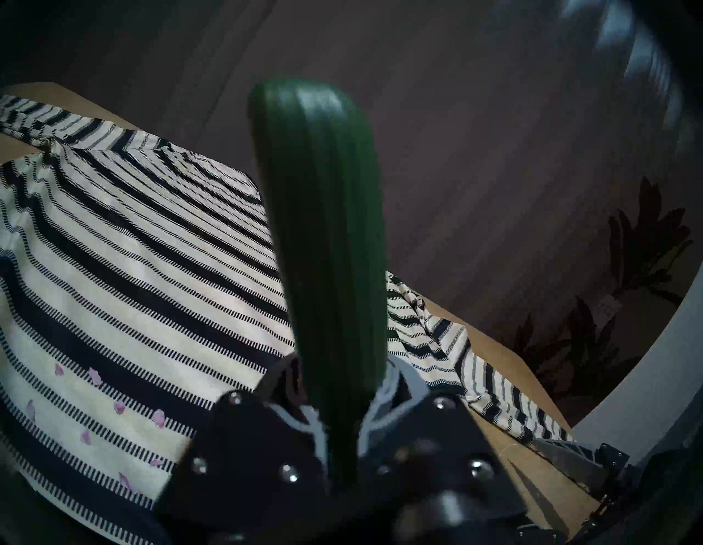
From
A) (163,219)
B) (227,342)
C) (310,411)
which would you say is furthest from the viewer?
(163,219)

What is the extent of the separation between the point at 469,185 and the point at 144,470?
44.67 inches

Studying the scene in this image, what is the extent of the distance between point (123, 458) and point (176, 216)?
0.746 feet

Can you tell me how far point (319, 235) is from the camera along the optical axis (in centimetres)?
6.1

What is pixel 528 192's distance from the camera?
39.04 inches

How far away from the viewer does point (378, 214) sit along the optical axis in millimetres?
66

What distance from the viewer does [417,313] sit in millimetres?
390

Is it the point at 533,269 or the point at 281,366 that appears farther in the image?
the point at 533,269

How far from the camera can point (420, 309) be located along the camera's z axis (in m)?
0.395

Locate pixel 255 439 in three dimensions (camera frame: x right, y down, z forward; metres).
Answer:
(-0.023, 0.043, 0.063)

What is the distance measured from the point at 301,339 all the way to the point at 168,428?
93 mm

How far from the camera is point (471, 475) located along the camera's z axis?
5.1 cm

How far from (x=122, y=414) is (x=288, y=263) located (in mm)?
114

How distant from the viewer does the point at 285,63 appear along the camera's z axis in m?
0.828

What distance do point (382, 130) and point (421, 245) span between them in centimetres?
46.7

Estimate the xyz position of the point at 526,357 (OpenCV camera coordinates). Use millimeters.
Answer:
(770, 372, 1065)

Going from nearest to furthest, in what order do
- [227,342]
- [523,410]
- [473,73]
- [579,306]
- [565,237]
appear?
[227,342] → [523,410] → [473,73] → [579,306] → [565,237]

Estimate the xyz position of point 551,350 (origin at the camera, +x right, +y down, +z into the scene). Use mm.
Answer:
(844, 330, 995)

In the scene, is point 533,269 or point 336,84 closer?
point 336,84

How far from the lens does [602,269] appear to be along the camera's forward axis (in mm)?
1126

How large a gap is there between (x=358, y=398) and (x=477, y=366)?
1.191 feet

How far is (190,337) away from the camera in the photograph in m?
0.156

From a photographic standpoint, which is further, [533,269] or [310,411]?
[533,269]
